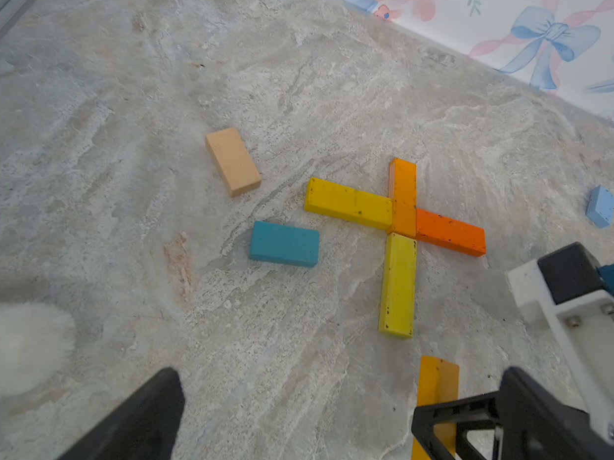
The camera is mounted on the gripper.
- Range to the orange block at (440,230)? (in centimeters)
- The camera is 35.5 cm from the orange block at (440,230).
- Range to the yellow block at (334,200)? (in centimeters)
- The camera is 32.4 cm from the yellow block at (334,200).
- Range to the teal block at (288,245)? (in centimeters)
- The camera is 28.8 cm from the teal block at (288,245).
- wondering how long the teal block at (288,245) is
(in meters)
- Maybe 0.058 m.
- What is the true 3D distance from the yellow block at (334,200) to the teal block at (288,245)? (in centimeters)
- Around 6.4 cm, point to point.
